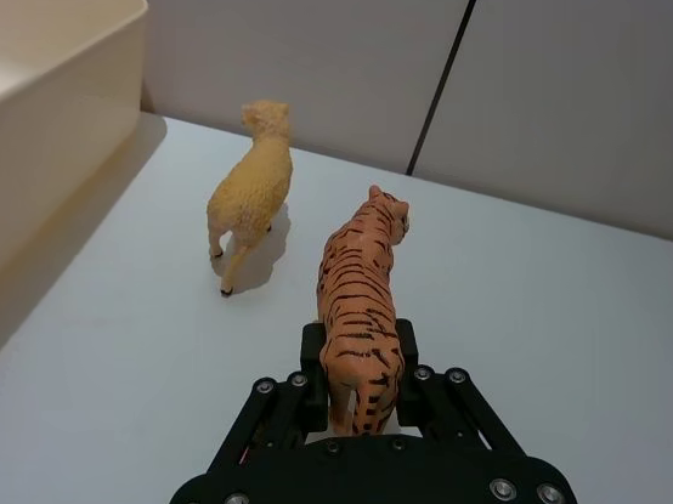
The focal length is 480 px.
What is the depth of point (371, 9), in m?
0.313
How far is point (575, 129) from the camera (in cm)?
36.3
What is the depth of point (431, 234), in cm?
32.5
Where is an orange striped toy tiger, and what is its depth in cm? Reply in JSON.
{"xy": [360, 292], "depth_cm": 15.8}
